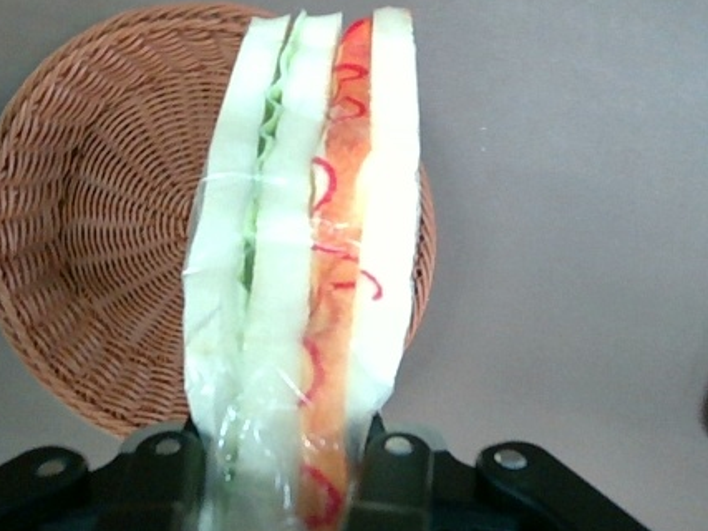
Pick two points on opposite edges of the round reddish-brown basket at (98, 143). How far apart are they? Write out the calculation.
Actual size ≈ 25.6 cm
Edges: (60, 398), (145, 9)
Apparent size = √((145 - 60)² + (398 - 9)²) = 398 px
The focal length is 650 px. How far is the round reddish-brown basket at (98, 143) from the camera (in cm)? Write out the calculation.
Depth = focal length · actual size / apparent size = 650 · 25.6 / 398 = 41.8 cm
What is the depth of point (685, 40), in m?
0.433
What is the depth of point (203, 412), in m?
0.124
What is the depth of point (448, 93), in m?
0.442
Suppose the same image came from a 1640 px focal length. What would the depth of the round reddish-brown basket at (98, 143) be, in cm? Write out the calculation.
Depth = focal length · actual size / apparent size = 1640 · 25.6 / 398 = 105.5 cm
